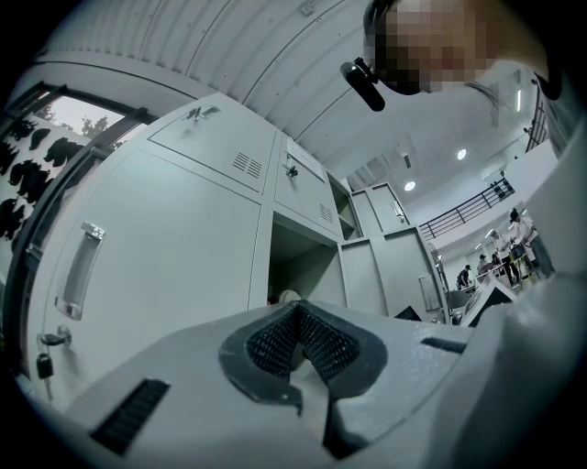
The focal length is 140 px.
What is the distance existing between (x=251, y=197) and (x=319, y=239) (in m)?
0.229

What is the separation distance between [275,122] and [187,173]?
5.424ft

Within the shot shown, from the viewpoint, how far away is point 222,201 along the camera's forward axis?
0.222m

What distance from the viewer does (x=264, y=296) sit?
0.666 ft

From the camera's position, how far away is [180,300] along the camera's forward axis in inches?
4.92

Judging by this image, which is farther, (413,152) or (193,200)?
(413,152)

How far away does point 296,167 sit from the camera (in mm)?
480

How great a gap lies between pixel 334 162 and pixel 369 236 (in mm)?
1596

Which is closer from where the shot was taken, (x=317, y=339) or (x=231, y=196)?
(x=317, y=339)

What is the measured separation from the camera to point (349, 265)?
40.4cm

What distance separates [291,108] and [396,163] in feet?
15.192

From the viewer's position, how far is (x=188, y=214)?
173 millimetres

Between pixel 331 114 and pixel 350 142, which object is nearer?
pixel 331 114

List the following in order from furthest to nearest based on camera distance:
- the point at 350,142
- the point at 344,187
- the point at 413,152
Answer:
the point at 413,152 → the point at 350,142 → the point at 344,187

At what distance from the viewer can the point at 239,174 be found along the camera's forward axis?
275 millimetres

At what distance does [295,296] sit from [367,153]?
173.0cm

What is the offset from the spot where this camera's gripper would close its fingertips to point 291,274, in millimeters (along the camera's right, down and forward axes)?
(-23, 130, 490)

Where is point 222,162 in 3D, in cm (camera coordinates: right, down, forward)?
(-15.3, -15.0, 25.6)

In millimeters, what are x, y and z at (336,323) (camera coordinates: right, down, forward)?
(24, 53, 71)

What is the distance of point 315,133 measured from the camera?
57.47 inches

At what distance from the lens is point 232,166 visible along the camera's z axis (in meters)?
0.271

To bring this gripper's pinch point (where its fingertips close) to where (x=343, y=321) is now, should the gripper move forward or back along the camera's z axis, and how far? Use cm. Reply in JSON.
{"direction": "back", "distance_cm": 3.7}

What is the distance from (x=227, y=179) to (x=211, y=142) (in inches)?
4.62

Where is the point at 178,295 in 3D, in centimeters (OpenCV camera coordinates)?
(-13.6, 7.3, 12.6)

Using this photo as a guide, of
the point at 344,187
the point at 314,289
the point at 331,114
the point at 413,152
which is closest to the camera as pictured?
the point at 314,289

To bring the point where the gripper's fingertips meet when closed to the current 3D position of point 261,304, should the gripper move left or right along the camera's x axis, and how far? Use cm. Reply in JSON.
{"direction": "left", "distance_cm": 5.8}

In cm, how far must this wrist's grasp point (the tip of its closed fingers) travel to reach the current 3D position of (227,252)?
13.9
